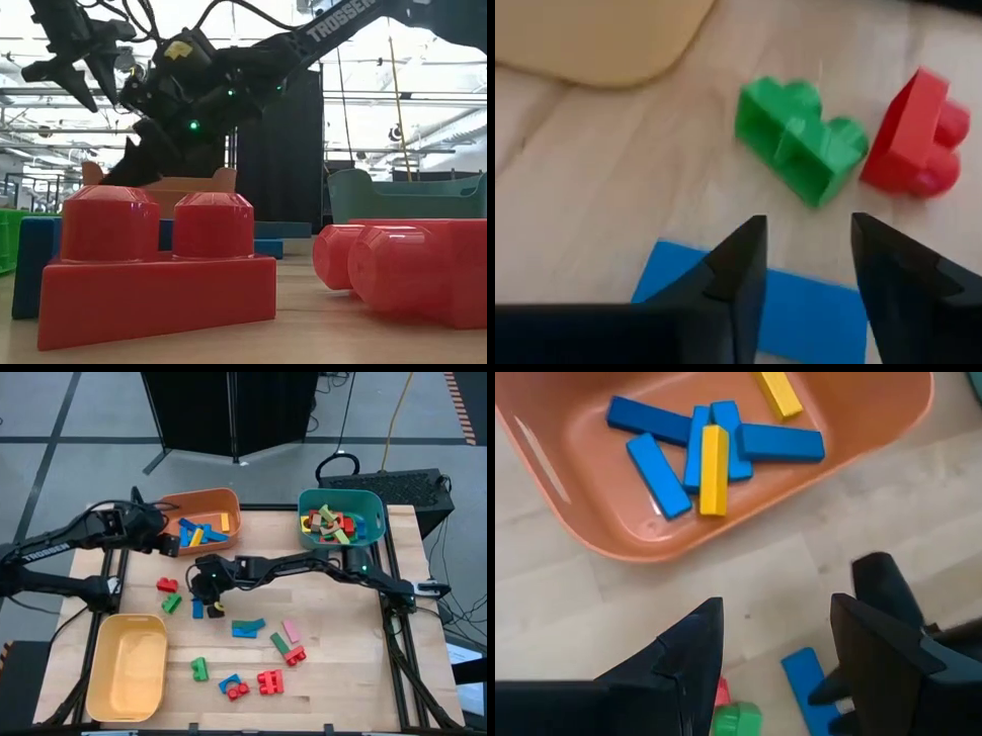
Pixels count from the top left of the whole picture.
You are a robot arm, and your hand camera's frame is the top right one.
Current distance from fingertips to the green brick @ [799, 135] (cm)?
=> roughly 6 cm
how much do i slide the jaws over and up or down so they're lined up on the red brick @ [918, 135]
Answer in cm.
=> 6 cm to the right, 1 cm up
How far should I advance the hand so its fingertips are level with the red brick @ [918, 135] (cm)?
=> roughly 6 cm
How far is the blue bar @ [791, 304] from the fingertips, broken down into sideways, up-down and forward-back (cm)?
=> 0 cm to the left, 4 cm down, 1 cm forward
